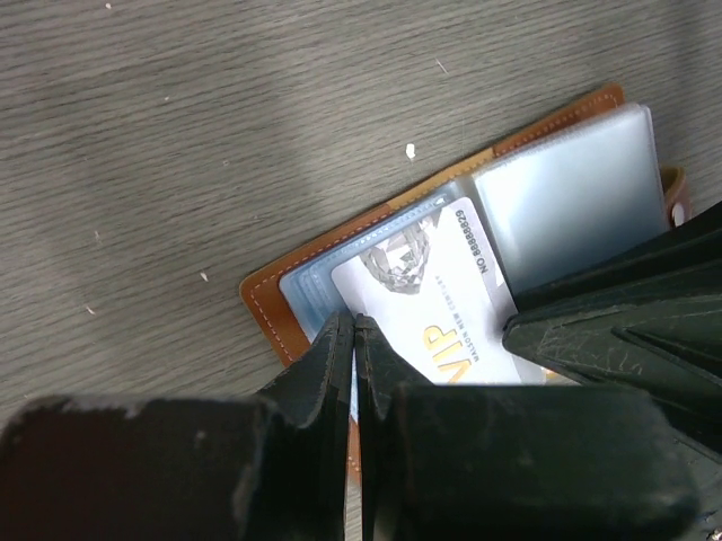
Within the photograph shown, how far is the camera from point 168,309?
14.0cm

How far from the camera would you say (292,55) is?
0.438ft

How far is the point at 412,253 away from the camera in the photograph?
0.151m

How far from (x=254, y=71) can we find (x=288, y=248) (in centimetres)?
5.5

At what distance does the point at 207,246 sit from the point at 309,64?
0.212 feet

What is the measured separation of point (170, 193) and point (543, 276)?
0.133 metres

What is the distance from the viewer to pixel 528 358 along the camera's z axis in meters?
0.159

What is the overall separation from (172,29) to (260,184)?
0.158ft

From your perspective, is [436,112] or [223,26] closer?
[223,26]

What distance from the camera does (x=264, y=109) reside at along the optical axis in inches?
5.30

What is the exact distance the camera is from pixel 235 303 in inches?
5.75

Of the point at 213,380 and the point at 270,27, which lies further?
the point at 213,380

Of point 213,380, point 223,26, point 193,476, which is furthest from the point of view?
point 213,380

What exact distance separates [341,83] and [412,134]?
0.029 metres

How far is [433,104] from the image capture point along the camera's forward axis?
0.494ft

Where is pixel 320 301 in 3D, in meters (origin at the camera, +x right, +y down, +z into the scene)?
(-0.014, 0.009, 0.148)

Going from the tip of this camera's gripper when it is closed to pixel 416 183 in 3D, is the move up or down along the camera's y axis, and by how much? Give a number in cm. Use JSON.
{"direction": "up", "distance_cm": 5.0}

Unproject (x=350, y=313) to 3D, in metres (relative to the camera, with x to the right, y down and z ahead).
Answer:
(-0.004, 0.014, 0.148)

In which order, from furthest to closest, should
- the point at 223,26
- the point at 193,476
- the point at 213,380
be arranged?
1. the point at 213,380
2. the point at 223,26
3. the point at 193,476

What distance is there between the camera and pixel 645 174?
0.155 meters

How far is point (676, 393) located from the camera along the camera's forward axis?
0.463ft

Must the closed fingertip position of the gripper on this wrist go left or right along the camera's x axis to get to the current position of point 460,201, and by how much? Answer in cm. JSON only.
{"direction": "right", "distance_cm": 3.7}

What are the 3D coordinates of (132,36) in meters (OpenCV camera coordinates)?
(-0.063, -0.065, 0.120)

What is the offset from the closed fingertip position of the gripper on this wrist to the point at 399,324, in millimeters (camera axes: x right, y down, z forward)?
(17, 0, 6)

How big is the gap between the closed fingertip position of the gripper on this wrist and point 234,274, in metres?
0.042

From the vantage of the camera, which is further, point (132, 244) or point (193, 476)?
point (132, 244)

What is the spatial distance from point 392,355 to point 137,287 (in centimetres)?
8.4
